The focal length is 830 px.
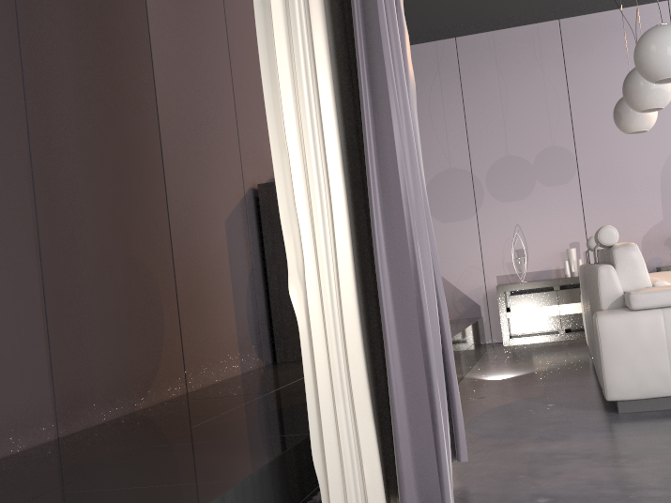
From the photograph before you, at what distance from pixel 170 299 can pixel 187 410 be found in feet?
2.42

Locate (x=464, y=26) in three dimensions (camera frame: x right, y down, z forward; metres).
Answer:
(1.21, -2.11, 7.73)

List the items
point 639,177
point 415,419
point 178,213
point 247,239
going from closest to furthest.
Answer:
point 415,419 → point 178,213 → point 247,239 → point 639,177

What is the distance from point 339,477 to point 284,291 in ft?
9.78

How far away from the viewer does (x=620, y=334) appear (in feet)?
11.8

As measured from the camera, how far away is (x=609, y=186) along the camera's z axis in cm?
765

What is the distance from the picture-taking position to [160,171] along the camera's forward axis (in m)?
3.90

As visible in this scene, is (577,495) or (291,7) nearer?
(291,7)

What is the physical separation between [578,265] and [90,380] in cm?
533

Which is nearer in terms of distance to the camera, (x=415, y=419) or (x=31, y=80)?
(x=415, y=419)

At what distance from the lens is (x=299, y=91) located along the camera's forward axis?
2.16 meters

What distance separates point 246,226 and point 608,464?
2676mm

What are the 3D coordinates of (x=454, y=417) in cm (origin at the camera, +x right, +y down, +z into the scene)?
(41, 57, 285)

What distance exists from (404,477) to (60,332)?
1393mm

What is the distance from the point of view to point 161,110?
3.99 metres

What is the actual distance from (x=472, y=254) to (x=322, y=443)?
6.21 m

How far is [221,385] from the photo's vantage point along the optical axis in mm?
4054

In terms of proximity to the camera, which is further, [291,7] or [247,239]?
[247,239]

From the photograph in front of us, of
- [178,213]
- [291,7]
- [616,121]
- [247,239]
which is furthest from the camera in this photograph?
[616,121]

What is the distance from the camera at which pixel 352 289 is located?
7.72 ft

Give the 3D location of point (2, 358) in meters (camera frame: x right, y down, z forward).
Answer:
(-1.05, 0.34, 2.70)

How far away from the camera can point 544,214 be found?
7812mm

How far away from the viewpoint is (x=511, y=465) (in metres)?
2.94
